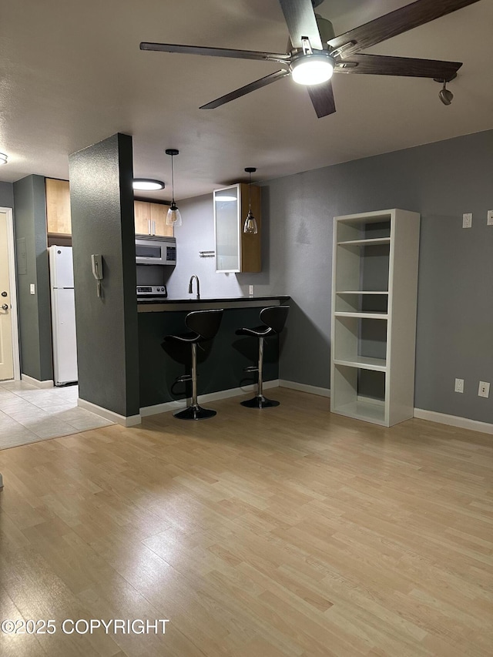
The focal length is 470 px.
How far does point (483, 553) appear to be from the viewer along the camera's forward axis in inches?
82.6

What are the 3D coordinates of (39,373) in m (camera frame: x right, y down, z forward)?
(-2.41, 0.52, 5.45)

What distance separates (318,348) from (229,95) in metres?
3.20

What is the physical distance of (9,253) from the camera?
5.70 metres

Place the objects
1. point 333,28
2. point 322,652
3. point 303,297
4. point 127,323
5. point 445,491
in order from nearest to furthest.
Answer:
point 322,652, point 333,28, point 445,491, point 127,323, point 303,297

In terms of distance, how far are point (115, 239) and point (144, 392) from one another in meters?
1.37

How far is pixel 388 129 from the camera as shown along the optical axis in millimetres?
3568

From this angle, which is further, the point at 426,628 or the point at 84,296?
the point at 84,296

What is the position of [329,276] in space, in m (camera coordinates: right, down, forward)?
(0.86, -0.53, 4.84)

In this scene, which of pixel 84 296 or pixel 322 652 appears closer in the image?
pixel 322 652

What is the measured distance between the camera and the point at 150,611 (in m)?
1.73

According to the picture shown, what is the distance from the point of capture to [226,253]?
563 cm

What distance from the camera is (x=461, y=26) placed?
2098 millimetres

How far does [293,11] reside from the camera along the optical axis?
1548mm

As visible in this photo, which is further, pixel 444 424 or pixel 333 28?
pixel 444 424

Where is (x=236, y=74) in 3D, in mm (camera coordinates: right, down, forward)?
(-58, -1416, 2602)

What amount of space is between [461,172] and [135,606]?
3.75m

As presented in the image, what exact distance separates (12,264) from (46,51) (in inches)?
153

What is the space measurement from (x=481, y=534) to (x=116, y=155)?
355 centimetres

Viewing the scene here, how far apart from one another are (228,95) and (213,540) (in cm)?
211

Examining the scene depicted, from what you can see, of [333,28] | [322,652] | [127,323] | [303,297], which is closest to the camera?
[322,652]

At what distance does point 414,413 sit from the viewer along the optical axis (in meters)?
4.19

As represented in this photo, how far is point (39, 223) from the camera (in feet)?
17.4
